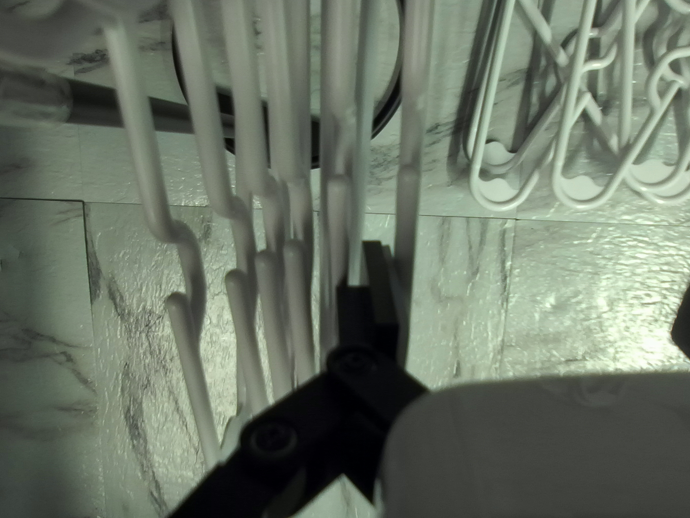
Q1. how far away is the point at 683,71 from the camera in this shot
Answer in cm.
A1. 31.8

Q2. how far away is the point at 410,483 from the camera in this shot
Answer in cm.
A2. 7.1

Q3. how far away is the point at 528,264 from the camera in this shot
Answer in cm.
A3. 35.5

Q4. how far away is the point at 0,302 from the camera in this shot
Answer in cm.
A4. 40.2

Q5. how far away is the point at 172,363 from the camera in this shot
Answer in cm.
A5. 39.7

Q6. how far away is the point at 561,246 from the camera in this shot
Answer in cm.
A6. 35.0

